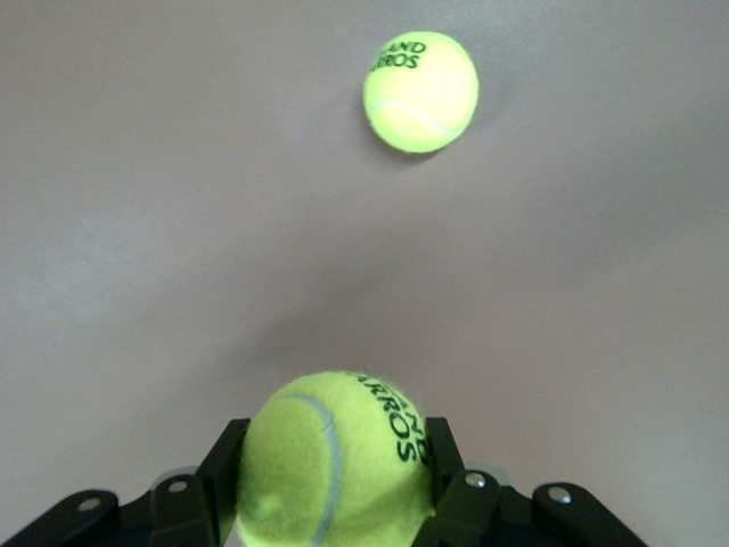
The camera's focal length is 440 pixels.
Report the point-to-point distance between the spot at pixel (376, 508) and the spot at pixel (130, 90). Answer in centimetres.
=> about 30.7 cm
Give me the range from the camera to the spot at pixel (411, 236). Answer in centimetres.
=> about 31.8 cm
Estimate the real-world distance between the spot at pixel (140, 263) and the spot at pixel (411, 236). Answer in centimetres.
=> about 20.5 cm
Straight-line distance, the spot at pixel (234, 293) to the spot at pixel (316, 480) (centimetres)?
=> about 23.4 cm
Please tell me the depth of the spot at pixel (376, 508) as seen from the camera. Answer in centimetres.
=> about 12.1 cm
The spot at pixel (265, 384) vs the spot at pixel (316, 480): how much deeper into the scene is the first (centimetres)?
=> about 23.3 cm
Camera-to-spot at pixel (234, 293) range (centimetres)?
=> about 33.5 cm
Could you estimate how far the spot at pixel (130, 90) is from the camera (centimetres)?
=> about 29.8 cm
